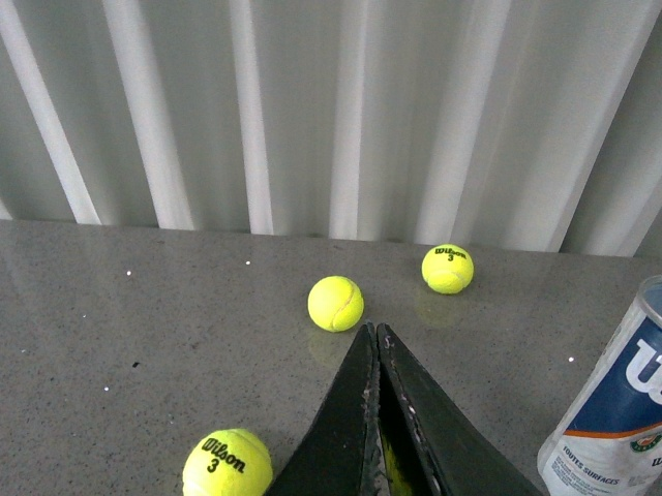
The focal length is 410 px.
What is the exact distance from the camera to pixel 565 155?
574 millimetres

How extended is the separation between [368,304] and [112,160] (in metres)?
0.441

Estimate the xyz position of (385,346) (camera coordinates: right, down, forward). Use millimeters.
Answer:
(12, 20, 88)

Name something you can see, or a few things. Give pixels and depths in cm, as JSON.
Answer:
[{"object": "can", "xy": [615, 413], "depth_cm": 25.6}]

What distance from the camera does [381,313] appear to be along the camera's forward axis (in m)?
0.531

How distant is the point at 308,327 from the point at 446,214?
28.2 cm

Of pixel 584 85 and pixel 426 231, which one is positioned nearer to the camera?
pixel 584 85

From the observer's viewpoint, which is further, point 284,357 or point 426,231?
point 426,231

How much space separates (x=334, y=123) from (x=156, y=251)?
1.067 feet

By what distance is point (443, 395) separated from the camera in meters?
0.074

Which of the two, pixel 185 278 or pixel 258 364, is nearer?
pixel 258 364

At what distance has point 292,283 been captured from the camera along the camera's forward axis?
0.575 m

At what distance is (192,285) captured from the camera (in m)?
0.558

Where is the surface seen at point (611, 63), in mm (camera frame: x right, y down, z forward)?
(350, -237, 509)

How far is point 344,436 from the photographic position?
0.210 feet

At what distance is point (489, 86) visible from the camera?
53.4 centimetres

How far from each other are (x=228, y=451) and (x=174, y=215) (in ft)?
1.447

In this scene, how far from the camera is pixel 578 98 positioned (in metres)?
0.539
